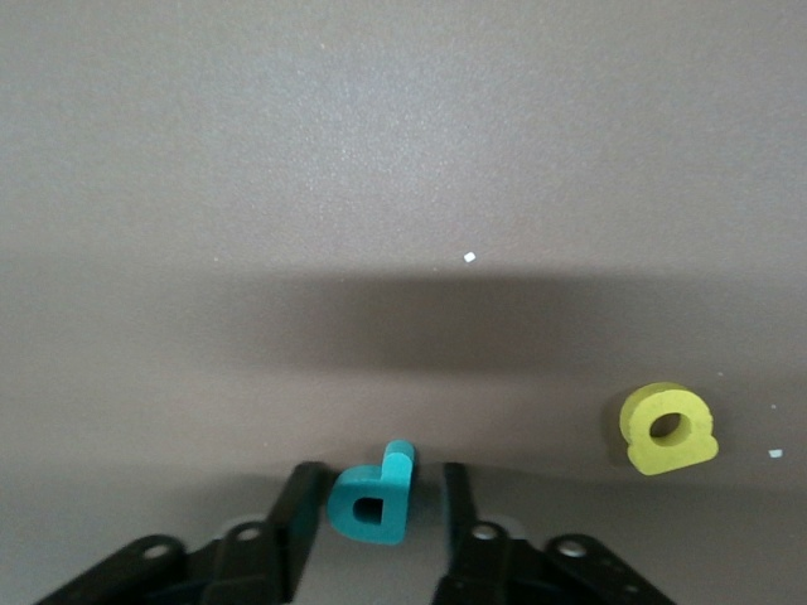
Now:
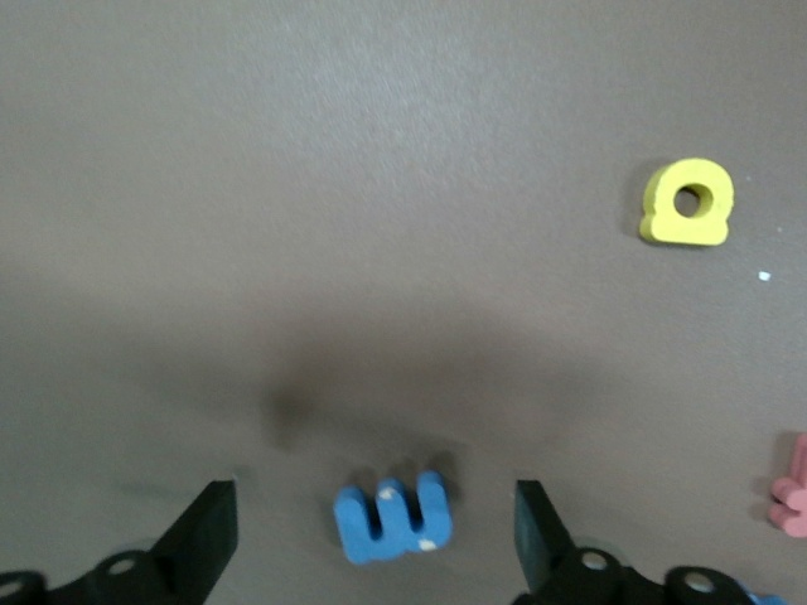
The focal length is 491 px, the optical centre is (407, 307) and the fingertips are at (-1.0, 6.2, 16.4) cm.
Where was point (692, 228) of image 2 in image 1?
[679, 453]
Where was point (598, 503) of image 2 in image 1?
out of view
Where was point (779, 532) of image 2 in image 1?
out of view
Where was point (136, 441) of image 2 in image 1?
out of view
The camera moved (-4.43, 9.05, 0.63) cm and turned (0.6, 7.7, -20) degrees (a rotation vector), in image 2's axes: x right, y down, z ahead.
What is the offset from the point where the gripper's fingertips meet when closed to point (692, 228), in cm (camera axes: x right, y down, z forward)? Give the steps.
In image 1: (679, 453)
Lens distortion: small
Corrected for the turn = (679, 453) rotated by (-0.6, -7.7, 20) degrees = (538, 520)
Disparity in y = 520 − 228 = 292 px
Pixels from centre = 520 − 307 = 213 px
Depth = (focal length × move down − pixels from centre × move ahead) ÷ disparity = (491 × 9.05 − 213 × 0.63) ÷ 292 = (4443.55 − 134.19) ÷ 292 = 4309.36 ÷ 292 = 14.8 cm
Right of the camera = (x − centre x) × depth ÷ focal length = (692 − 407) × 14.8 ÷ 491 = 8.6 cm
Down from the camera = (y − centre y) × depth ÷ focal length = (228 − 307) × 14.8 ÷ 491 = -2.4 cm
Offset = (right, down, depth) − fingertips = (8.6, -2.4, 14.8) − (-1.0, 6.2, 16.4) = (9.6, -8.6, -1.6) cm
Would closing now pinch that exact spot? no
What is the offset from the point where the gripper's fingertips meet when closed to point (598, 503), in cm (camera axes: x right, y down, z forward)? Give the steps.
In image 1: out of view, so can't triangulate
Estimated depth ≈ 16.7 cm
Right of the camera = (x − centre x) × depth ÷ focal length = (598 − 407) × 16.7 ÷ 491 = 6.5 cm
Down from the camera = (y − centre y) × depth ÷ focal length = (503 − 307) × 16.7 ÷ 491 = 6.7 cm
Offset = (right, down, depth) − fingertips = (6.5, 6.7, 16.7) − (-1.0, 6.2, 16.4) = (7.5, 0.5, 0.3) cm
Would closing now pinch that exact spot? no
